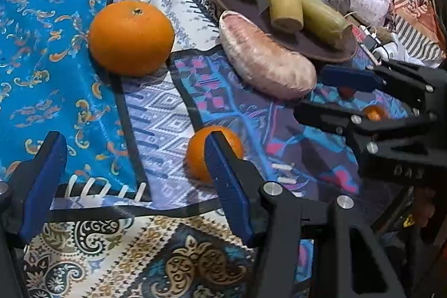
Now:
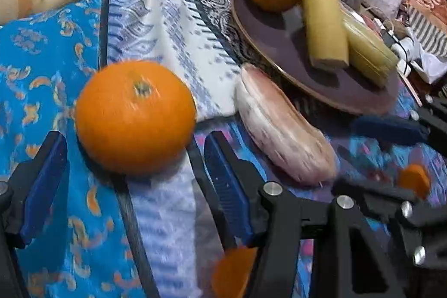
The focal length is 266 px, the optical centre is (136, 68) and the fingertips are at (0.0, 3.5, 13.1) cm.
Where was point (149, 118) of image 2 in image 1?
[140, 28]
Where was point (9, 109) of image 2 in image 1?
[38, 34]
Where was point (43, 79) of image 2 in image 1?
[65, 16]
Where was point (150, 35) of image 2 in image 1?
out of view
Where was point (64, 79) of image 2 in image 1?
[81, 17]
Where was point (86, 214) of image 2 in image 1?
[90, 97]
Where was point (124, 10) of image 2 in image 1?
out of view
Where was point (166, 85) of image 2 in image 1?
[154, 13]
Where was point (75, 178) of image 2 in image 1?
[84, 75]
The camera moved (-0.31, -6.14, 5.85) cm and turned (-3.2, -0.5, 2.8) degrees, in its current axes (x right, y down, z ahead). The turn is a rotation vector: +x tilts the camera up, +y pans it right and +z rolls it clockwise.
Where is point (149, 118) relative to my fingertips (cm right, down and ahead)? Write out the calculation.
Same point in image 1: (140, 28)
Lens distortion: small
With the camera's turn undone = (140, 28) rotated by (3.2, 0.5, -2.8) degrees = (140, 12)
Disparity in y = 12 - 118 = -106 px
Pixels from centre = 12 - 68 = -56 px
Depth = (focal length × move down - pixels from centre × move ahead) / disparity = (266 × (-6.14) - (-56) × 5.85) / (-106) = (-1633.24 - (-327.6)) / (-106) = -1305.64 / (-106) = 12.3 cm
Right of the camera = (x - centre x) × depth / focal length = (149 - 136) × 12.3 / 266 = 0.6 cm
Down from the camera = (y - centre y) × depth / focal length = (118 - 68) × 12.3 / 266 = 2.3 cm
From the fingertips = (right, down, depth) - fingertips = (0.6, 2.3, 12.3) - (0.0, 3.5, 13.1) = (0.6, -1.2, -0.8) cm
Would closing now pinch that exact spot? maybe
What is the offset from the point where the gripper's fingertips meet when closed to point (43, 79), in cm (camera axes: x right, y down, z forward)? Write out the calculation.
Same point in image 1: (65, 16)
Lens distortion: small
With the camera's turn undone = (65, 16) rotated by (3.2, 0.5, -2.8) degrees = (64, 4)
Disparity in y = 4 - 79 = -75 px
Pixels from centre = 4 - 68 = -64 px
Depth = (focal length × move down - pixels from centre × move ahead) / disparity = (266 × (-6.14) - (-64) × 5.85) / (-75) = (-1633.24 - (-374.4)) / (-75) = -1258.84 / (-75) = 16.8 cm
Right of the camera ≈ -6.1 cm
Down from the camera ≈ 0.7 cm
From the fingertips = (right, down, depth) - fingertips = (-6.1, 0.7, 16.8) - (0.0, 3.5, 13.1) = (-6.1, -2.8, 3.7) cm
Would closing now pinch that exact spot? no
